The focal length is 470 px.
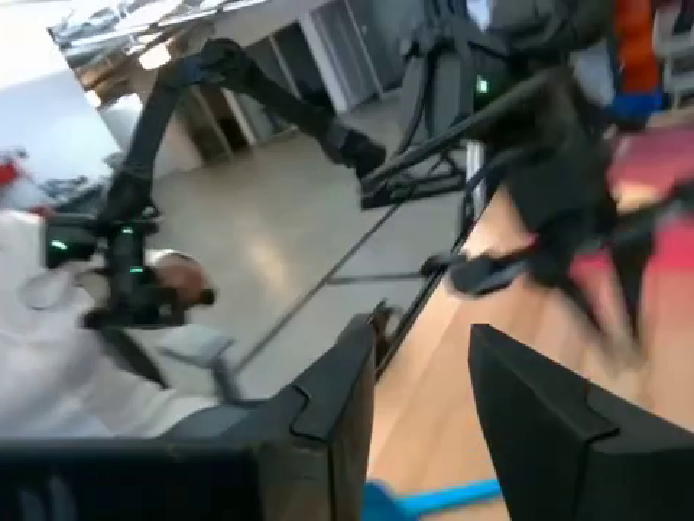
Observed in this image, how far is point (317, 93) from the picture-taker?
568.9 cm

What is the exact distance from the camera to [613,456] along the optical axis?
5.1cm

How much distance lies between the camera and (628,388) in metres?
0.315

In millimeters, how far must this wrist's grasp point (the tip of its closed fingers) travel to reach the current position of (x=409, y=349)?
365

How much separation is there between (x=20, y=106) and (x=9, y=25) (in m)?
0.675

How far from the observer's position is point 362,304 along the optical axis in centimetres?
229.1

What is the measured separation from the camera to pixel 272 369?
82.71 inches

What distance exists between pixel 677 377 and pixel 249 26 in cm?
582.4

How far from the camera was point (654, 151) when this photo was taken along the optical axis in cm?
57.8

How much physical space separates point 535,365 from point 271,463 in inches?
2.29

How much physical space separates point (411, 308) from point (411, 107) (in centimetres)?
28.4

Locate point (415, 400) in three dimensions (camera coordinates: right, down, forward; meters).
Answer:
(0.059, 0.119, 0.397)

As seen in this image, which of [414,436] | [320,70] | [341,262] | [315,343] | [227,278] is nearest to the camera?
[414,436]

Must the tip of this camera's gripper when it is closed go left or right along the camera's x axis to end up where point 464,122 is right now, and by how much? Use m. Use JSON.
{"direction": "right", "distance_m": 0.049}

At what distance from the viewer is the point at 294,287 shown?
9.102ft

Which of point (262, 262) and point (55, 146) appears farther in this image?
point (55, 146)

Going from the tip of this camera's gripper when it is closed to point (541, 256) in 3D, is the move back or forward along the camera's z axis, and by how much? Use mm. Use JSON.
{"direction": "forward", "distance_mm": 176}

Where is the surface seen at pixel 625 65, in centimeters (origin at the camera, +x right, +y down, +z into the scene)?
(138.0, -96.6, 222.1)

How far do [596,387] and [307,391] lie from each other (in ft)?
0.147

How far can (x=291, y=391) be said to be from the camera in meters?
0.072

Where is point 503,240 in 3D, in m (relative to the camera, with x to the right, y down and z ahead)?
(0.198, -0.025, 0.577)

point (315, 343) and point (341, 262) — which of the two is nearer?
point (315, 343)

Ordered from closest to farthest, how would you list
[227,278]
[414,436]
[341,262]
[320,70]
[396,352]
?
[414,436], [396,352], [341,262], [227,278], [320,70]

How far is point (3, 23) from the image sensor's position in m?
4.171

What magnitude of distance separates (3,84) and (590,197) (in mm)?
5236

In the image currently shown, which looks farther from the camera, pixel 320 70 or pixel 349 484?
pixel 320 70

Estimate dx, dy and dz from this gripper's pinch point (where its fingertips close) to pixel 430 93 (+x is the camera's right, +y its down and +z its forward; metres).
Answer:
(0.033, -0.119, 0.169)
